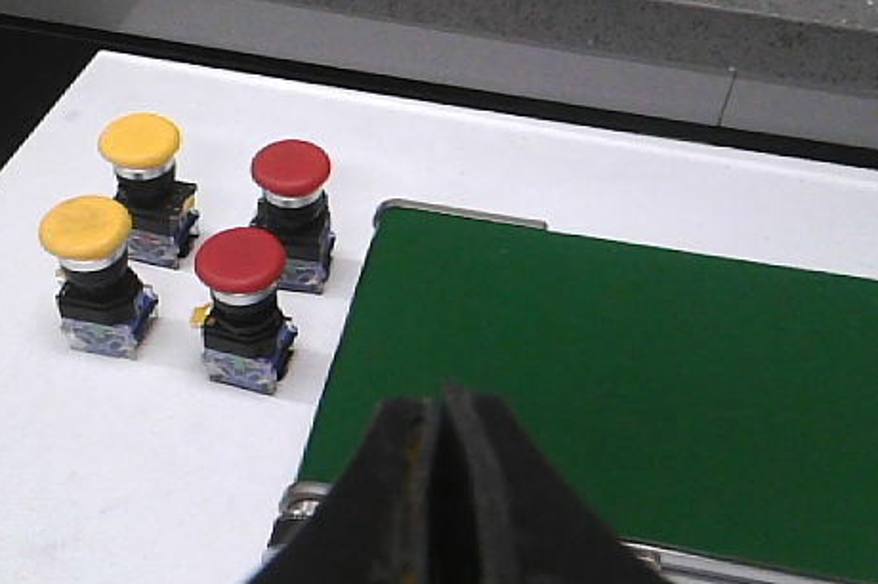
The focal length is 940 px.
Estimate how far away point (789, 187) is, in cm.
57.7
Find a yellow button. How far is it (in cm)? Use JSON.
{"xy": [86, 228], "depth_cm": 40.6}
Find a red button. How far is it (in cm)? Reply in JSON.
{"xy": [291, 168], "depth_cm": 44.5}
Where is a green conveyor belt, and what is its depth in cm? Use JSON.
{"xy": [808, 422], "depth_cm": 36.4}
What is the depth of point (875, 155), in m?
0.594
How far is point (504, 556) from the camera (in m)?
0.074
